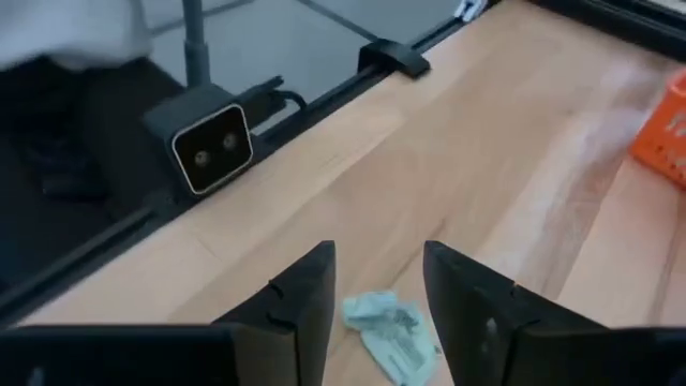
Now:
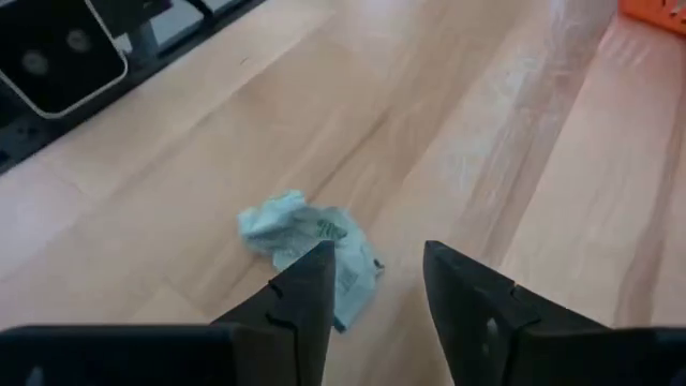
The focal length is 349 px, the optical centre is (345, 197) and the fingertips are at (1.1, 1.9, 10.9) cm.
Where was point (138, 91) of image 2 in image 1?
[252, 172]
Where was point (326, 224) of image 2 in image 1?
[402, 313]
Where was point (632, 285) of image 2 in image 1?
out of view
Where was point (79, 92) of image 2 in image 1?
[217, 175]
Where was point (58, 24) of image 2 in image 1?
[221, 130]
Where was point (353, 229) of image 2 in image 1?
[422, 320]
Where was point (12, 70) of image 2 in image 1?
[186, 162]
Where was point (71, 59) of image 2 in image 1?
[222, 154]
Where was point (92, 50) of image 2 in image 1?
[236, 147]
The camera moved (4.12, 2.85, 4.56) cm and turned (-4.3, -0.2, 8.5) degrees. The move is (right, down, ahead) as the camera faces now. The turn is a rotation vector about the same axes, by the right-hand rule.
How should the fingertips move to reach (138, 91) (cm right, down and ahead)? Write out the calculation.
Match in image 1: (252, 172)
Lens distortion: small
Corrected for the turn = (252, 172) rotated by (4.3, 0.2, -8.5) degrees = (248, 160)
Shift in x = 248 − 138 = 110 px
Pixels from centre = 248 − 345 = -97 px
Depth = (focal length × move right − pixels from centre × move ahead) / shift = (349 × 4.12 − (-97) × 4.56) / 110 = (1437.88 − (-442.32)) / 110 = 1880.2 / 110 = 17.1 cm
Right of the camera ≈ -10.3 cm
Down from the camera ≈ -5.2 cm
From the fingertips = (right, down, depth) − fingertips = (-10.3, -5.2, 17.1) − (1.1, 1.9, 10.9) = (-11.4, -7.1, 6.2) cm
Would the fingertips close on that exact spot? no
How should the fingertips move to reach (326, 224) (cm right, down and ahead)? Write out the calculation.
Match in image 1: (402, 313)
Lens distortion: small
Corrected for the turn = (402, 313) rotated by (4.3, 0.2, -8.5) degrees = (416, 275)
Shift in x = 416 − 326 = 90 px
Pixels from centre = 416 − 345 = 71 px
Depth = (focal length × move right − pixels from centre × move ahead) / shift = (349 × 4.12 − 71 × 4.56) / 90 = (1437.88 − 323.76) / 90 = 1114.12 / 90 = 12.4 cm
Right of the camera = (x − centre x) × depth / focal length = (326 − 345) × 12.4 / 349 = -0.7 cm
Down from the camera = (y − centre y) × depth / focal length = (224 − 197) × 12.4 / 349 = 1.0 cm
From the fingertips = (right, down, depth) − fingertips = (-0.7, 1.0, 12.4) − (1.1, 1.9, 10.9) = (-1.8, -0.9, 1.5) cm
Would the fingertips close on that exact spot? no
